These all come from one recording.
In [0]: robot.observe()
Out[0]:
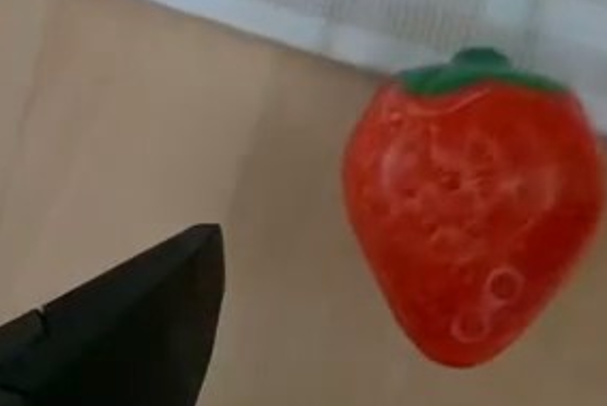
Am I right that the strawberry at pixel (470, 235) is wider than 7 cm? no
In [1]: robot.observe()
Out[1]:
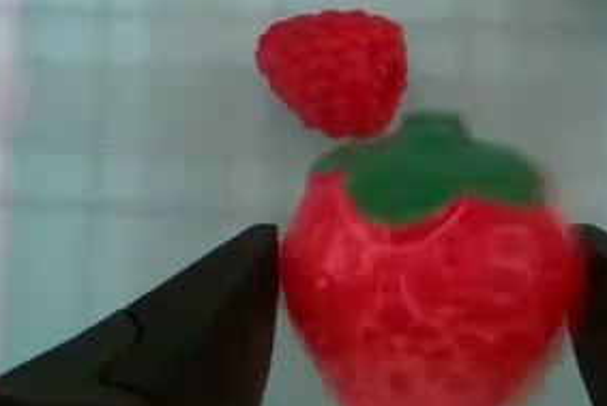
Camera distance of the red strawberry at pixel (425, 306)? around 8.5 cm
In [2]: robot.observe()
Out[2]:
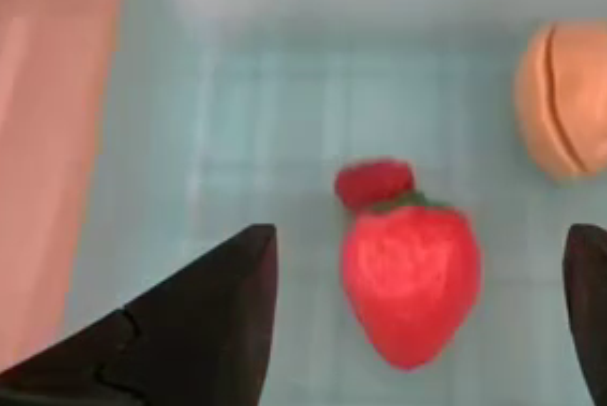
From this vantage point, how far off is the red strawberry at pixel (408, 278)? around 19.2 cm
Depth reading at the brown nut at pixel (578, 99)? around 22.0 cm
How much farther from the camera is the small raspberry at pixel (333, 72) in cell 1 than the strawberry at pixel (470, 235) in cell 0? 2.0 cm
